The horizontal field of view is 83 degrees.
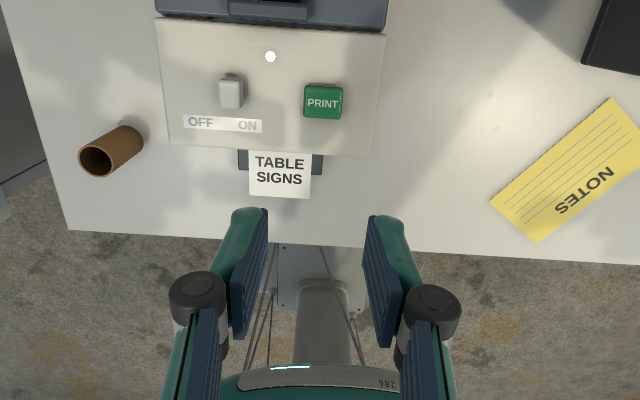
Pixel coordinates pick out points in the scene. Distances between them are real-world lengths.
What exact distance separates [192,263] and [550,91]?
1.349 metres

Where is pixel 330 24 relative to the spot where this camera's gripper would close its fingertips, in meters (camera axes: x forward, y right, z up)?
(0.054, 0.007, 0.113)

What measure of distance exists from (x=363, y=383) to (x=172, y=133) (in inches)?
16.00

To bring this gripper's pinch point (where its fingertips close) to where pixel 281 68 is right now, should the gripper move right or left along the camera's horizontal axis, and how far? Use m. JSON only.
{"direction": "left", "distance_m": 0.020}

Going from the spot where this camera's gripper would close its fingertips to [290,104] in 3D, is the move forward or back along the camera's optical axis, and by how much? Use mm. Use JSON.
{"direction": "forward", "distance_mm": 73}

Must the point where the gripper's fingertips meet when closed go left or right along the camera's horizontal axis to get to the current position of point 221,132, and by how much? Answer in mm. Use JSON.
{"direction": "left", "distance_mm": 57}

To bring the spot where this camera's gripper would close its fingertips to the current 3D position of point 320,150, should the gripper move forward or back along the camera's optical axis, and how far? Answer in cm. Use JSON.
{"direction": "forward", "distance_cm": 8.6}

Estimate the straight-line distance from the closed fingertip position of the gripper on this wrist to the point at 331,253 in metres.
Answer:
0.990

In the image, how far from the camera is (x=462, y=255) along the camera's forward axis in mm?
1378

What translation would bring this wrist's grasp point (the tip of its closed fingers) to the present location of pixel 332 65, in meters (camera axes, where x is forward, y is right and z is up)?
(0.063, 0.008, 0.095)

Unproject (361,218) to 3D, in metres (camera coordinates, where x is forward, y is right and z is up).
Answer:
(0.358, 0.041, -0.018)

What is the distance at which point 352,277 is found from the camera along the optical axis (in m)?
1.156

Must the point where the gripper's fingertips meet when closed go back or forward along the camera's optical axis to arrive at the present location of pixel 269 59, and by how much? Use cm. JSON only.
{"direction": "forward", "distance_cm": 6.0}

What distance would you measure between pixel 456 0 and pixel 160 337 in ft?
5.684

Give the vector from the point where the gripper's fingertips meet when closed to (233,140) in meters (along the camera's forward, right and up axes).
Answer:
(0.083, -0.051, 0.057)

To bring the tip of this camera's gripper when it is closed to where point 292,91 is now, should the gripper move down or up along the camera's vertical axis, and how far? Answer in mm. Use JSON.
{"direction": "up", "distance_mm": 83}

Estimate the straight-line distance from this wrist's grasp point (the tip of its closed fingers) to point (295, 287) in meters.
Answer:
1.078

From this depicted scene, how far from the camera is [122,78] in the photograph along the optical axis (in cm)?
29.9

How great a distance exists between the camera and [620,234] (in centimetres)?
36.3

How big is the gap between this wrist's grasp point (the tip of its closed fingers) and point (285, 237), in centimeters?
23.8
